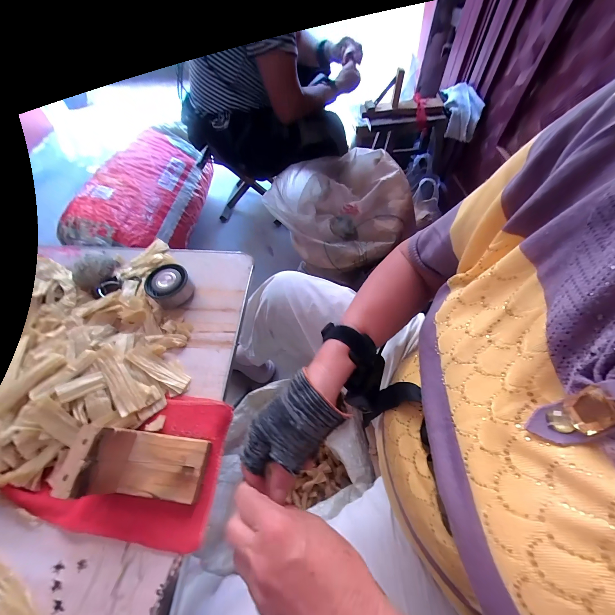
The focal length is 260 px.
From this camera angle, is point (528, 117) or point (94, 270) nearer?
point (94, 270)

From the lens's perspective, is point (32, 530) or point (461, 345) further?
point (32, 530)

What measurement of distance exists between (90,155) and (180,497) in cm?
193.6

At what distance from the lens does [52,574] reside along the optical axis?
0.861 feet

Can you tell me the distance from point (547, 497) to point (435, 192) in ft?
3.088

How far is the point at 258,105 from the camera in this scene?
694mm

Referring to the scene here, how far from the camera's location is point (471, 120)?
0.882 m

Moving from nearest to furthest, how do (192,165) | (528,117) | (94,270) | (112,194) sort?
(94,270)
(528,117)
(112,194)
(192,165)

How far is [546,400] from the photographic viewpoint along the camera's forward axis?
0.151m

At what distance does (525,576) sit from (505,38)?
1187 mm

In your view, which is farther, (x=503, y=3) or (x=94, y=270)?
(x=503, y=3)

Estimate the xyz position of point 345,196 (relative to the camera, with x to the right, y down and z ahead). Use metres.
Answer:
(0.108, -0.315, 0.738)

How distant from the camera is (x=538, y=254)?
16.8 centimetres

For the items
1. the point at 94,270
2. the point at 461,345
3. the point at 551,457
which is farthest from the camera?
the point at 94,270

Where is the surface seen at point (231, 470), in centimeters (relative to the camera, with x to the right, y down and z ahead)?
(-13.7, 29.2, 46.5)

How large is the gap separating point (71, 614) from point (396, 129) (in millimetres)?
1138

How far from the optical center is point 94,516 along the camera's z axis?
0.275 meters

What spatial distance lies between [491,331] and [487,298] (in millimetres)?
27

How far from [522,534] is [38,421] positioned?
0.446 metres

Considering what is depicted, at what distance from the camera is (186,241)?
1.031 m

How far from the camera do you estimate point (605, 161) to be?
0.147 metres

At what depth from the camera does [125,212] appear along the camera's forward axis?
0.853 meters

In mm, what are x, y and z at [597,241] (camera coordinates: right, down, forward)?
(159, -36, 142)
